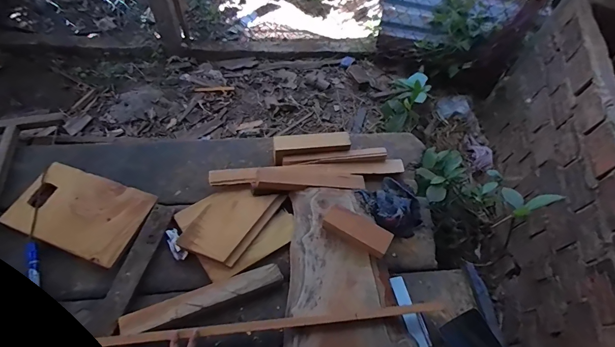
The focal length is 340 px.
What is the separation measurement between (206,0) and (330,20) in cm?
86.4

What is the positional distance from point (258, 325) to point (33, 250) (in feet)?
1.765

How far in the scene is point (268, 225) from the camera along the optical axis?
0.850 m

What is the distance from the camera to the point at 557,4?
159.8cm

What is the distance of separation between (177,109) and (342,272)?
1.415 m

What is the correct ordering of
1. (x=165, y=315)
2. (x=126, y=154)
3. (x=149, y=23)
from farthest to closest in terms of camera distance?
(x=149, y=23) > (x=126, y=154) > (x=165, y=315)

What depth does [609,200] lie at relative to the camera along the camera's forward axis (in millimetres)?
1035

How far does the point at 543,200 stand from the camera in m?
1.064

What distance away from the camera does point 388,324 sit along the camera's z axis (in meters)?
0.723

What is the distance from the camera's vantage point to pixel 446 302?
77.3 centimetres

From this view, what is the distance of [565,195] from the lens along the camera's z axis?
3.960ft

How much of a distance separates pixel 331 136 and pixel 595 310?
0.929m

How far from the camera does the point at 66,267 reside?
2.497 ft

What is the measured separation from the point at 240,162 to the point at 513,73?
1.576 m

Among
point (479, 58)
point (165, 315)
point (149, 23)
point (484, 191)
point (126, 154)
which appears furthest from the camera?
point (149, 23)

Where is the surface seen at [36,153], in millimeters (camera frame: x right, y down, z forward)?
(-749, -56, 939)

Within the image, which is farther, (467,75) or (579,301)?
(467,75)

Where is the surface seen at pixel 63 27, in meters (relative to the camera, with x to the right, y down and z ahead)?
(-1.554, -0.928, 2.178)

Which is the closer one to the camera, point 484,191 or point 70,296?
point 70,296

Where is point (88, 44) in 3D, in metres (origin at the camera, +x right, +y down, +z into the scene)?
(-1.284, -0.755, 2.009)

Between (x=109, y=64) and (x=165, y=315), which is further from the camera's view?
(x=109, y=64)

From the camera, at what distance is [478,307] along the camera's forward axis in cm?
77.3

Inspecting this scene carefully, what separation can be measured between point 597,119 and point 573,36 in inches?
17.25
